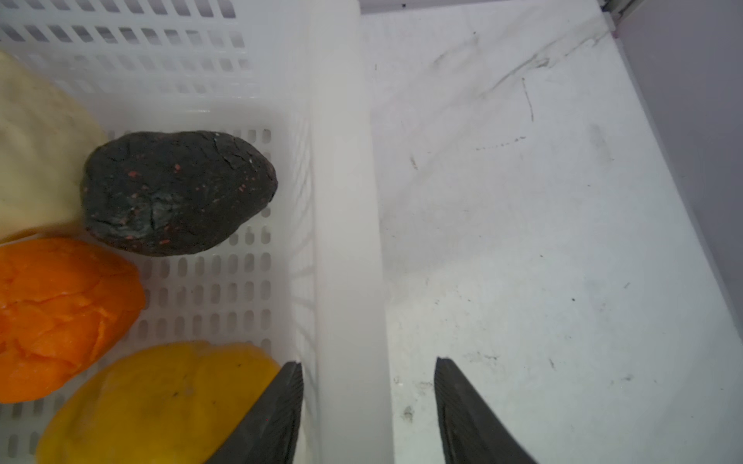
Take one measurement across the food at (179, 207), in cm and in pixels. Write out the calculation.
Physical span ≈ 5.0 cm
Opposite edges: (178, 132), (180, 254)
Apparent span = √((180 - 178)² + (254 - 132)²) = 122 px
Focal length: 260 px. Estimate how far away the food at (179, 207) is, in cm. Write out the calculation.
Distance = focal length × physical span / apparent span = 260 × 5.0 / 122 = 10.7 cm
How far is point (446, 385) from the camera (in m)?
0.08
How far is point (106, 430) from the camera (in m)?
0.09
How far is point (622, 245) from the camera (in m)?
0.20
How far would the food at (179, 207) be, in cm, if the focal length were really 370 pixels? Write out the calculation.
Distance = focal length × physical span / apparent span = 370 × 5.0 / 122 = 15.2 cm
